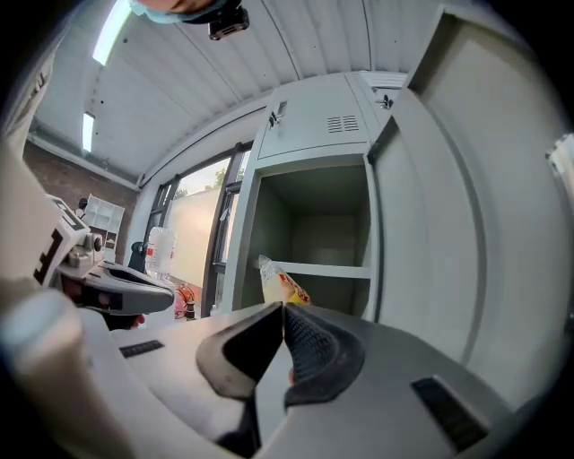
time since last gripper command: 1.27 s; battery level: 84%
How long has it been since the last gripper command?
It has been 1.27 s since the last gripper command.
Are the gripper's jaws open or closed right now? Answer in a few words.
Closed, or nearly so.
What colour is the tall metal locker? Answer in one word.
Grey
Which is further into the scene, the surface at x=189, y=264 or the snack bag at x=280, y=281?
surface at x=189, y=264
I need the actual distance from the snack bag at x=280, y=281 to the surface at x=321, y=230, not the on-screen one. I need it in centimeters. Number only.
51.8
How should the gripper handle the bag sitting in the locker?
Grip it gently, without crushing it.
